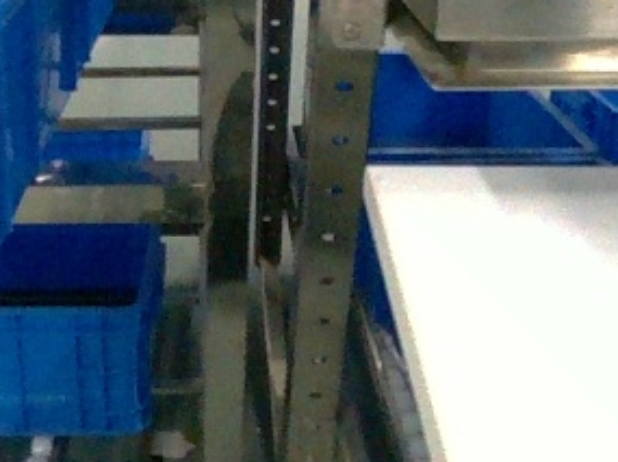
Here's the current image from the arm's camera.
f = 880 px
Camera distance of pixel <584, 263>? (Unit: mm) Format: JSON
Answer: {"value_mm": 553}
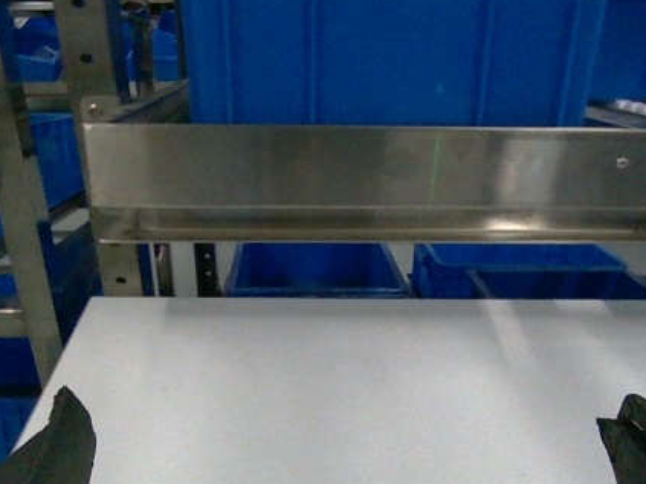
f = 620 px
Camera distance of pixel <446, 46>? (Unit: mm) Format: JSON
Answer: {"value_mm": 500}
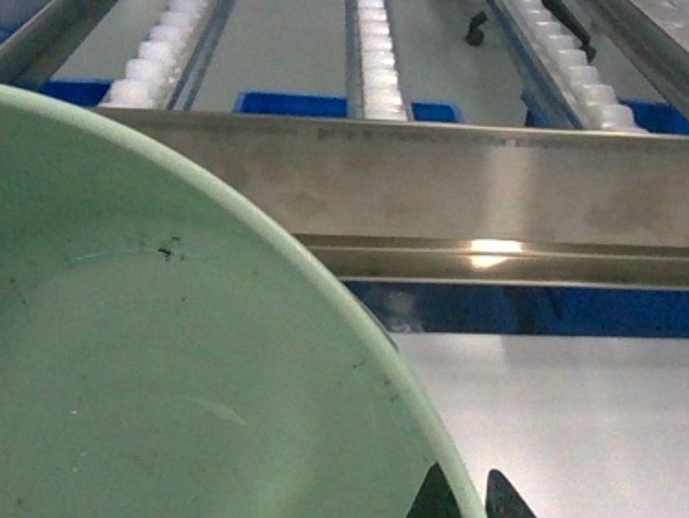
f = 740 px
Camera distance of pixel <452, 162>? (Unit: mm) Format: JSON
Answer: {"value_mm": 391}
